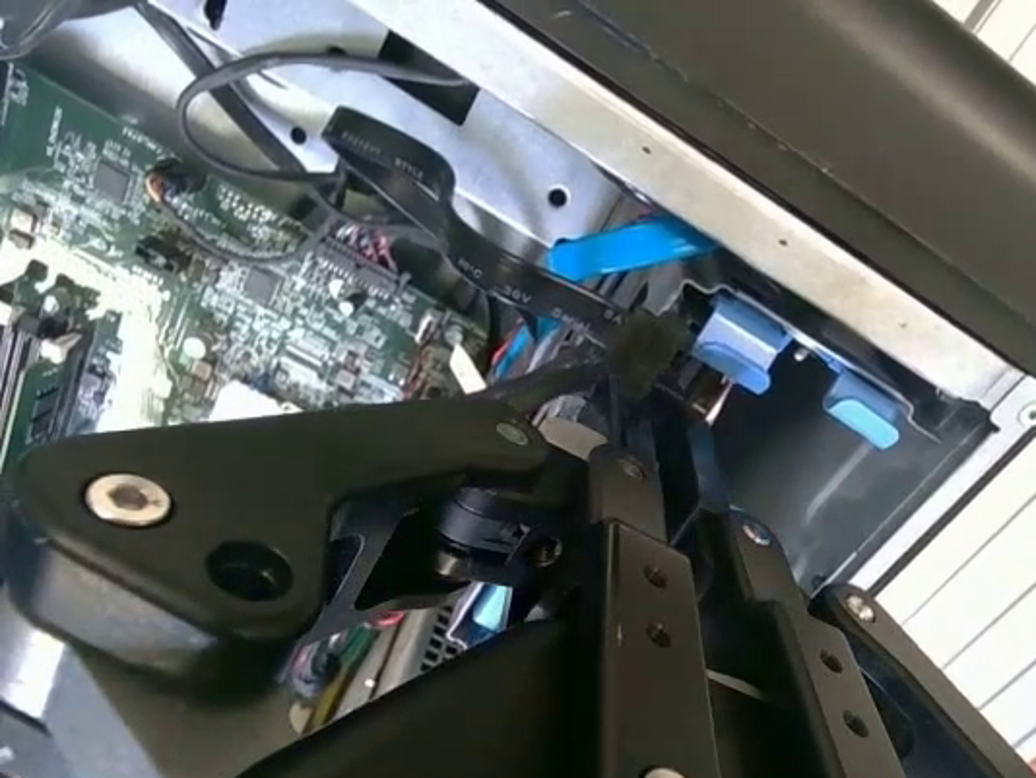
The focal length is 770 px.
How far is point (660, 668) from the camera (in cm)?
8.0
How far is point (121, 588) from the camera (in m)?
0.062
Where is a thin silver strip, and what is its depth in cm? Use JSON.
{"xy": [458, 30], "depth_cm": 11.8}
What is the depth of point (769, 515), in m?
0.230
